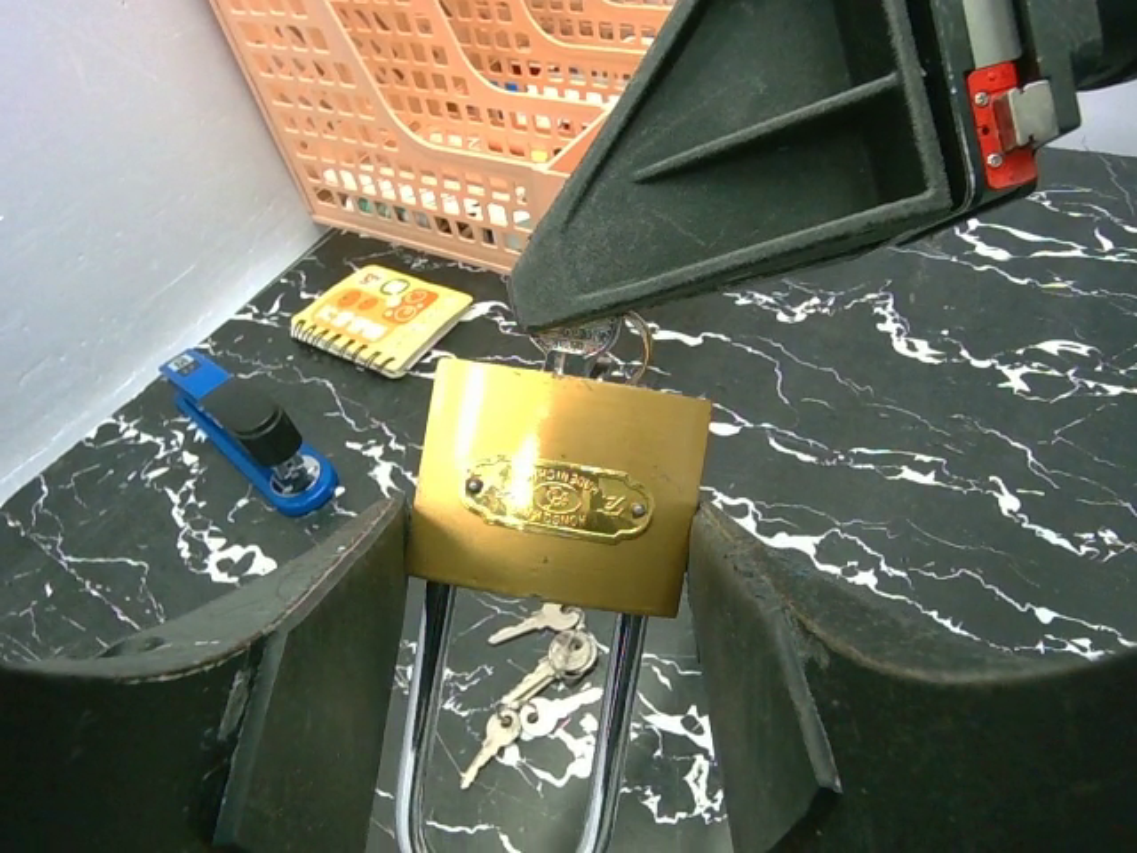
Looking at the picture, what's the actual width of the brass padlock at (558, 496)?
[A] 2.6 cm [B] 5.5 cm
B
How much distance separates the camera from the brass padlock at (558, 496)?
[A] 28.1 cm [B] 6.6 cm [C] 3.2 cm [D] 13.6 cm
D
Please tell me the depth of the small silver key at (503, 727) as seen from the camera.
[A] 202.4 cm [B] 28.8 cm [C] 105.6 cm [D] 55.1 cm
B
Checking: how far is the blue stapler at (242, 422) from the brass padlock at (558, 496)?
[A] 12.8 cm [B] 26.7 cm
B
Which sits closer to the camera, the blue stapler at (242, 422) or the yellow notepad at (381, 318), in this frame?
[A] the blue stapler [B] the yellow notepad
A
